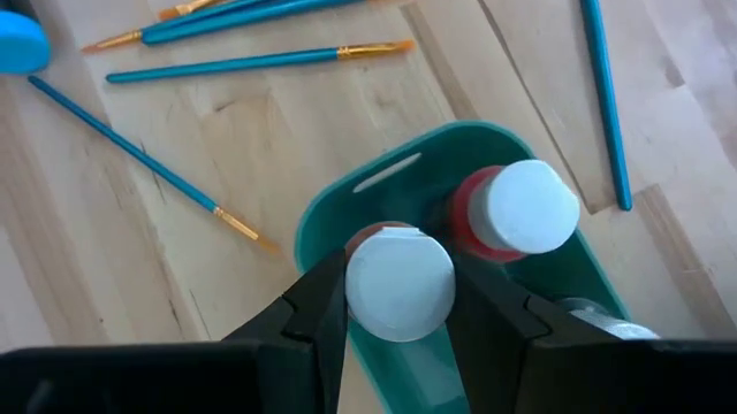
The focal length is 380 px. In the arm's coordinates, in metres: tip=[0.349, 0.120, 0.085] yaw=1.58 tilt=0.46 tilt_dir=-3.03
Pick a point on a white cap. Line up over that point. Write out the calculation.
White cap: pixel (401, 285)
Spot straight below the gripper: (403, 267)
Error right in the image ≈ -0.001 m
Error up in the image ≈ -0.003 m
Image right, in the arm's axes = (cos(yaw), sin(yaw)) = (cos(1.58), sin(1.58)) = (-0.009, 1.000)
Image up, in the arm's axes = (-sin(yaw), cos(yaw)) = (-1.000, -0.009)
Move = error right × image right + error up × image up = -0.001 × (-0.009, 1.000) + (-0.003) × (-1.000, -0.009) = (0.003, -0.001) m
Goal = tip + move = (0.349, 0.120) + (0.003, -0.001) = (0.352, 0.119) m
Distance to move = √(0.003² + (-0.001)²) = 0.003 m
Lined up to begin with (within 0.02 m)? 0.003 < 0.02, so yes
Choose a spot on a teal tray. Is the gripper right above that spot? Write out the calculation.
Teal tray: pixel (344, 197)
Spot straight below the gripper: (403, 267)
Error right in the image ≈ -0.023 m
Error up in the image ≈ 0.026 m
Image right, in the arm's axes = (cos(yaw), sin(yaw)) = (cos(1.58), sin(1.58)) = (-0.009, 1.000)
Image up, in the arm's axes = (-sin(yaw), cos(yaw)) = (-1.000, -0.009)
Move = error right × image right + error up × image up = -0.023 × (-0.009, 1.000) + 0.026 × (-1.000, -0.009) = (-0.026, -0.023) m
Goal = tip + move = (0.349, 0.120) + (-0.026, -0.023) = (0.323, 0.097) m
Distance to move = √((-0.026)² + (-0.023)²) = 0.035 m
Lined up (within 0.02 m)? 0.035 ≥ 0.02, so no
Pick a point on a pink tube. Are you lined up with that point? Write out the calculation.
Pink tube: pixel (524, 207)
Spot straight below the gripper: (403, 267)
Error right in the image ≈ 0.033 m
Error up in the image ≈ 0.018 m
Image right, in the arm's axes = (cos(yaw), sin(yaw)) = (cos(1.58), sin(1.58)) = (-0.009, 1.000)
Image up, in the arm's axes = (-sin(yaw), cos(yaw)) = (-1.000, -0.009)
Move = error right × image right + error up × image up = 0.033 × (-0.009, 1.000) + 0.018 × (-1.000, -0.009) = (-0.018, 0.033) m
Goal = tip + move = (0.349, 0.120) + (-0.018, 0.033) = (0.331, 0.153) m
Distance to move = √((-0.018)² + 0.033²) = 0.038 m
Lined up (within 0.02 m)? 0.038 ≥ 0.02, so no
